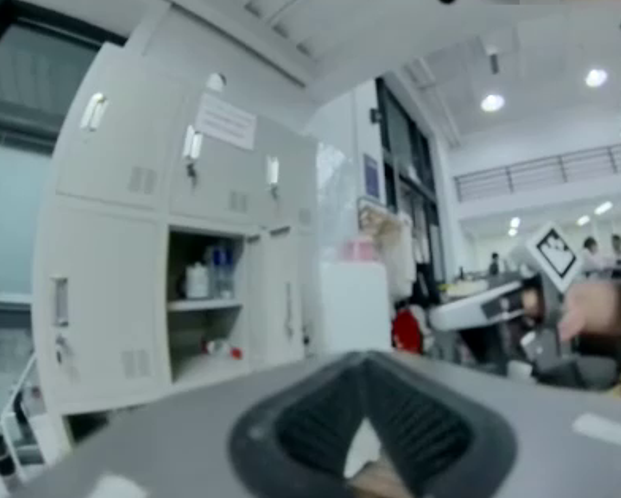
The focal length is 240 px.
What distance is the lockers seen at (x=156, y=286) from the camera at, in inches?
22.7
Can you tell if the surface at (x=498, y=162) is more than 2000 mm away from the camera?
Yes
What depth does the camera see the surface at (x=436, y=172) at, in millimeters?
5067
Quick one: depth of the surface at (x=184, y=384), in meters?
0.587
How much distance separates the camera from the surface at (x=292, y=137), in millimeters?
954
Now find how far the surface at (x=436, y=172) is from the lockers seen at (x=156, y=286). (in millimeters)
5976
